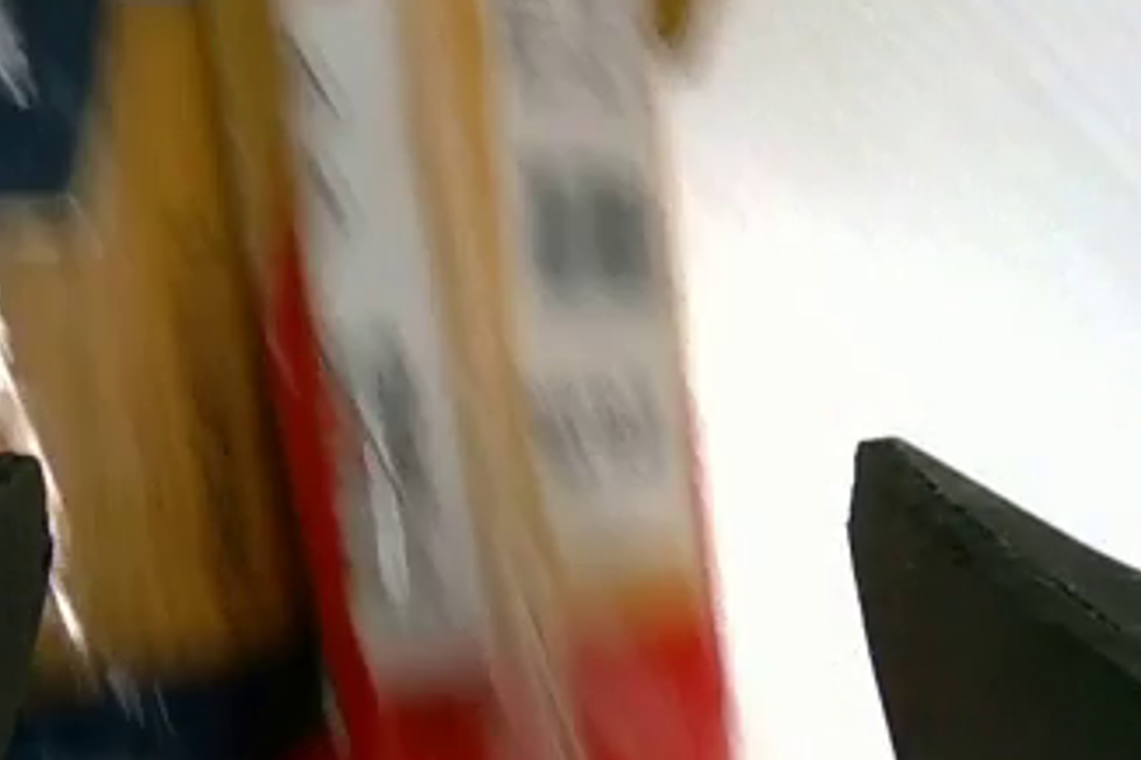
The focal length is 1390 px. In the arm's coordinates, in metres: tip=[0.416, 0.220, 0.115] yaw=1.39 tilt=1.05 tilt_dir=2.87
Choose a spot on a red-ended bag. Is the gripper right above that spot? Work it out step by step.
Red-ended bag: at (509, 674)
Spot straight below the gripper: (418, 485)
Gap right in the image ≈ 0.013 m
Gap up in the image ≈ -0.025 m
Image right, in the arm's axes = (cos(yaw), sin(yaw)) = (cos(1.39), sin(1.39)) = (0.180, 0.984)
Image up, in the arm's axes = (-sin(yaw), cos(yaw)) = (-0.984, 0.180)
Move = gap right * image right + gap up * image up = 0.013 * (0.180, 0.984) + (-0.025) * (-0.984, 0.180) = (0.027, 0.008) m
Goal = tip + move = (0.416, 0.220) + (0.027, 0.008) = (0.443, 0.228) m
Distance to move = sqrt(0.027^2 + 0.008^2) = 0.028 m
Lined up (within 0.02 m)? 0.028 >= 0.02, so no
